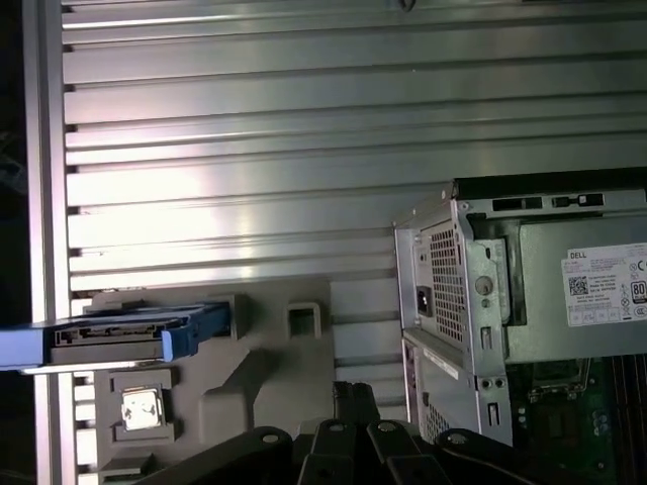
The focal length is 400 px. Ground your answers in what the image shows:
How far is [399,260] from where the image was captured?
0.366 meters

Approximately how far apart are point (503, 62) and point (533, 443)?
14.12 inches

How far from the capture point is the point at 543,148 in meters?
0.386

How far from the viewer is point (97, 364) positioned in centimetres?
21.8

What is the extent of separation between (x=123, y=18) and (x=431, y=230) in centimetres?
35.8

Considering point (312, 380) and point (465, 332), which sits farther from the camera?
point (312, 380)

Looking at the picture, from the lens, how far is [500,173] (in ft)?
1.261

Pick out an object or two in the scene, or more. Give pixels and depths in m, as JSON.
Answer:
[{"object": "disk", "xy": [121, 331], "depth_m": 0.217}, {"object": "grey fixture", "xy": [273, 355], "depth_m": 0.365}, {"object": "open computer case", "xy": [485, 302], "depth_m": 0.204}, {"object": "ribbed table", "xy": [304, 121], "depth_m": 0.384}]

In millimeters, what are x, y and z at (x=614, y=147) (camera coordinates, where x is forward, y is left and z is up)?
(388, -285, 99)

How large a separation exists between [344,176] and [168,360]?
0.238 meters

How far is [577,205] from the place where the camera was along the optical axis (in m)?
0.212

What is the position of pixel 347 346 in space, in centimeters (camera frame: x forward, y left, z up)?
(37.2, -2.2, -9.1)

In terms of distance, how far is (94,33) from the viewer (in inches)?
15.16

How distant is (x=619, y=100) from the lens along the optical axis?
39.1cm

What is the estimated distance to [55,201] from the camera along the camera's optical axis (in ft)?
1.231

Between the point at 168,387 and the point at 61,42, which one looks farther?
the point at 61,42

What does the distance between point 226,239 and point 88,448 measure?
0.750 ft

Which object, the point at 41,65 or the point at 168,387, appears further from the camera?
the point at 41,65
